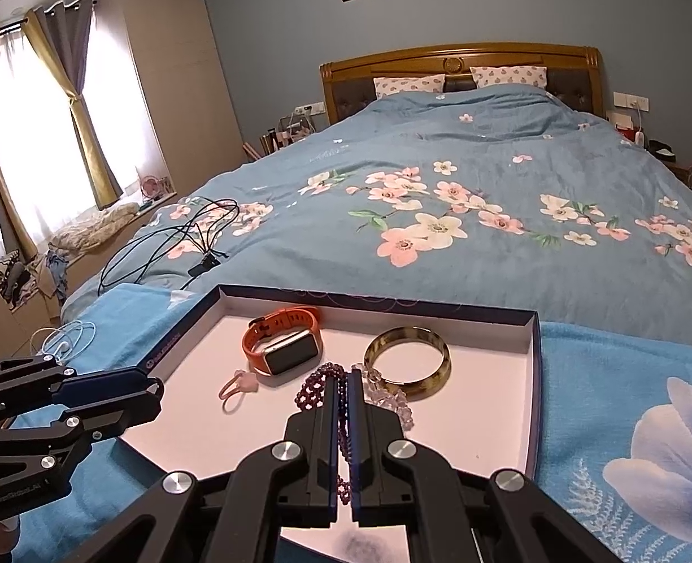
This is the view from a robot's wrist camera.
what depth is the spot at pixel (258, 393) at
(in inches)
Around 9.8in.

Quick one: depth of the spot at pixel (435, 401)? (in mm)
Around 215mm.

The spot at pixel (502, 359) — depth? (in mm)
Around 230mm.

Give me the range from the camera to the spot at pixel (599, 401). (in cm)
Around 17.4cm.

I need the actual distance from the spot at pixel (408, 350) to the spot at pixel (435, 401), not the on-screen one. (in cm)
Around 5.1cm.

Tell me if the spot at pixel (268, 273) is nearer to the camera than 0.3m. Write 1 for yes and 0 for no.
0

